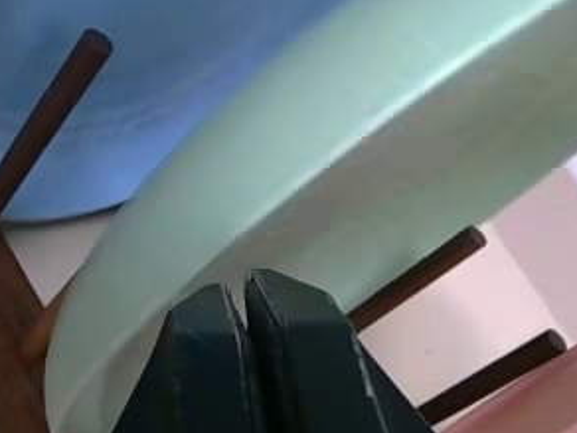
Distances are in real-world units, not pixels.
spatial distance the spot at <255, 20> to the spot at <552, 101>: 9.3 cm
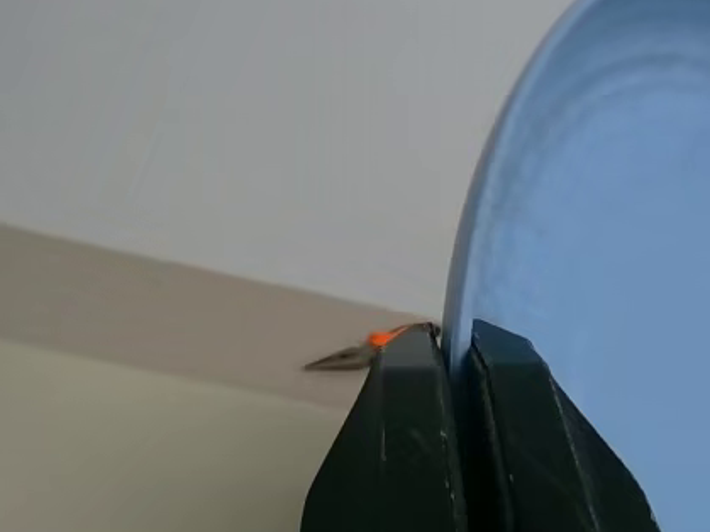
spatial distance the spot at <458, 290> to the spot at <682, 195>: 8.5 cm
